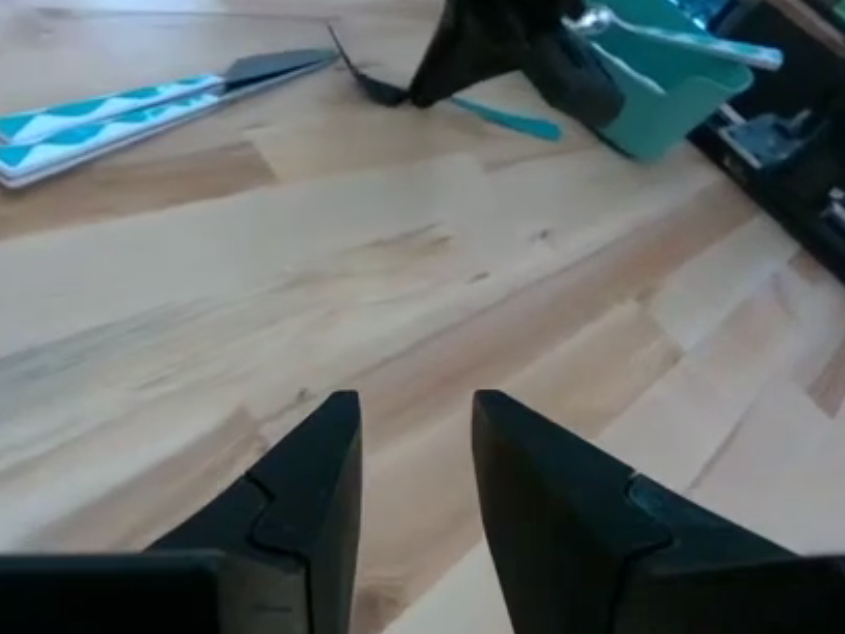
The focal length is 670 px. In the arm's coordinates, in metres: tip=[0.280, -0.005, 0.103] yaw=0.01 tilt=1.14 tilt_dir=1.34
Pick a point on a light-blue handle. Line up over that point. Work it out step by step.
Light-blue handle: pixel (30, 125)
Going straight down, the gripper lands at: (204, 619)
Error right in the picture ≈ -0.097 m
Error up in the picture ≈ 0.161 m
Picture right, in the arm's axes = (cos(yaw), sin(yaw)) = (cos(0.01), sin(0.01)) = (1.000, 0.010)
Picture up, in the arm's axes = (-sin(yaw), cos(yaw)) = (-0.010, 1.000)
Move = error right × picture right + error up × picture up = -0.097 × (1.000, 0.010) + 0.161 × (-0.010, 1.000) = (-0.099, 0.160) m
Target = tip + move = (0.280, -0.005) + (-0.099, 0.160) = (0.181, 0.155) m
Distance to move = √((-0.099)² + 0.160²) = 0.188 m
Lined up to begin with (within 0.02 m)? 0.188 ≥ 0.02, so no
